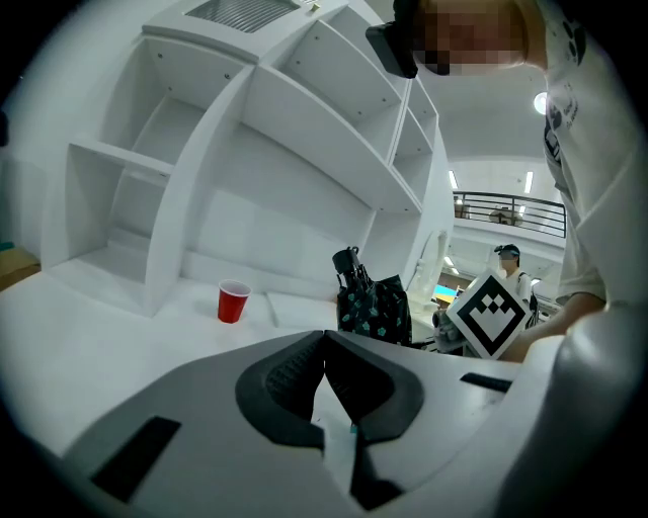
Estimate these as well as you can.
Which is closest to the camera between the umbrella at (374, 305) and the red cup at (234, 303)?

It looks like the umbrella is nearer.

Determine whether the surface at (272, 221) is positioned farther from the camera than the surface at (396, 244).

No.

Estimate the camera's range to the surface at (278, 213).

It's 52.5 cm away.

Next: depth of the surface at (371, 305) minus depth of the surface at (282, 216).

Estimated -37.0 cm.

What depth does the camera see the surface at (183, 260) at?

The camera is 37.3 cm from the surface at (183, 260).

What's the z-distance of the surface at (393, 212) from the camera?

69.5 cm from the camera.

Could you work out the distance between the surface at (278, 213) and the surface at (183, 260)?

About 35.0 cm, straight-line.

